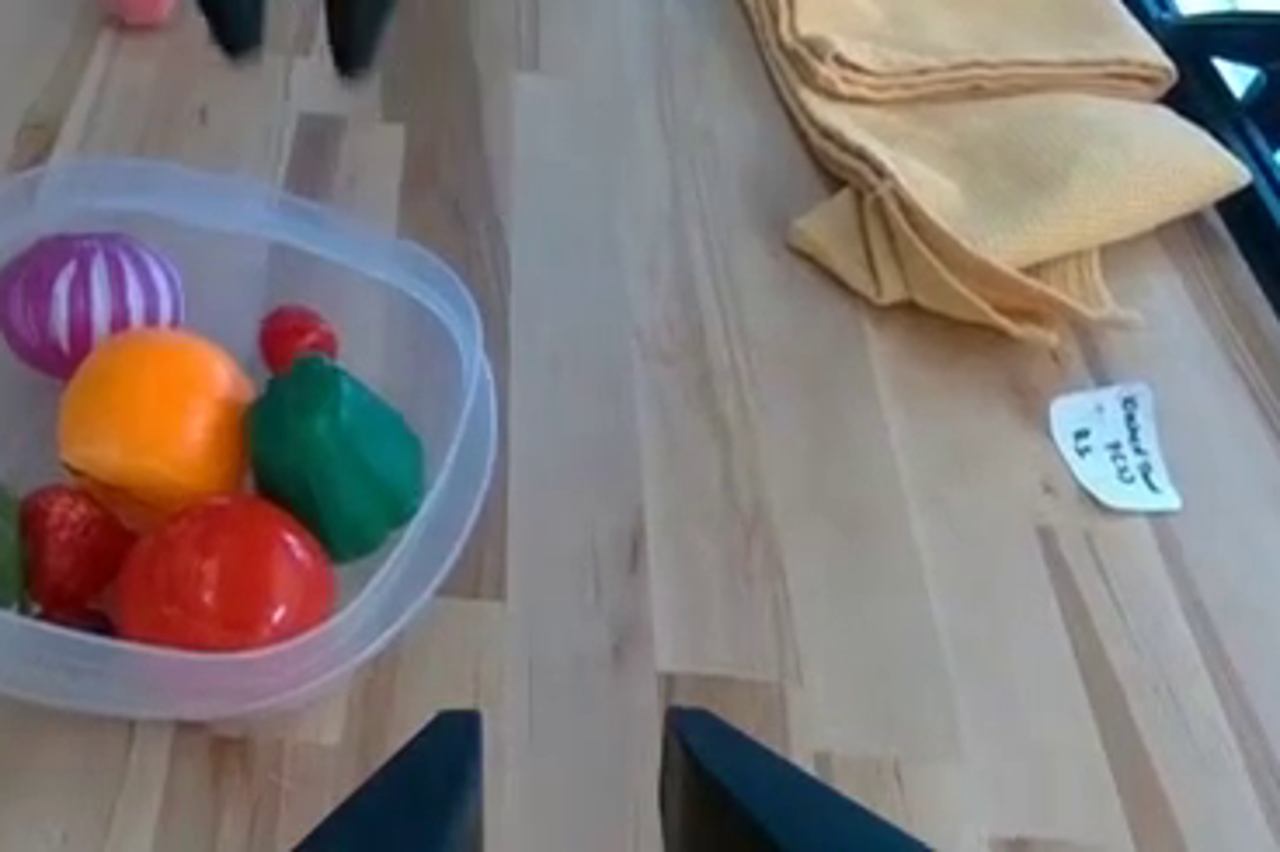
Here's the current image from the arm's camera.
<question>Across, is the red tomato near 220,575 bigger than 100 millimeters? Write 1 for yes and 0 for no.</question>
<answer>0</answer>
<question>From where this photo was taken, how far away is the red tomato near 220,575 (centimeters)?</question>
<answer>roughly 27.6 centimeters</answer>
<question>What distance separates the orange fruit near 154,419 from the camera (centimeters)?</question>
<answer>roughly 29.0 centimeters</answer>
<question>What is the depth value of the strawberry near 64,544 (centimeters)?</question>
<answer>roughly 29.3 centimeters</answer>
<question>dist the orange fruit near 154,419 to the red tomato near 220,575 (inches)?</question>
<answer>roughly 1.8 inches</answer>
